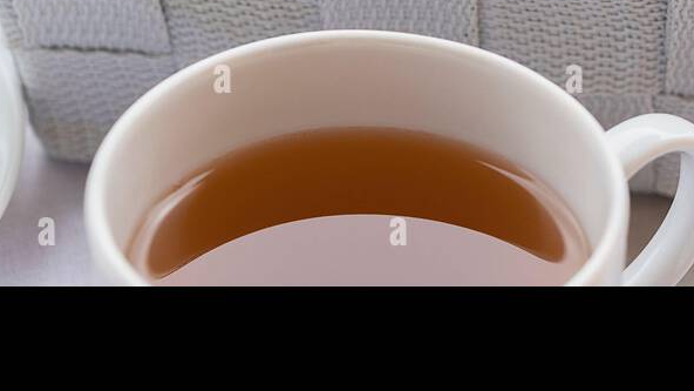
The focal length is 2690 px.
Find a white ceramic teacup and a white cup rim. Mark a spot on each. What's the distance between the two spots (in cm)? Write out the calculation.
White ceramic teacup: at (403, 105), depth ~ 46.8 cm
White cup rim: at (381, 39), depth ~ 46.4 cm
Gap across the image ~ 1.2 cm
Depth gap = 46.8 - 46.4 = 0.4 cm
Distance = sqrt(gap across the image**2 + depth gap**2) = sqrt(1.2**2 + 0.4**2) = 1.3 cm
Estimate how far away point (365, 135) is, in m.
0.47
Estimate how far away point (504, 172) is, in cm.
46.6
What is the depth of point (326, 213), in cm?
46.1
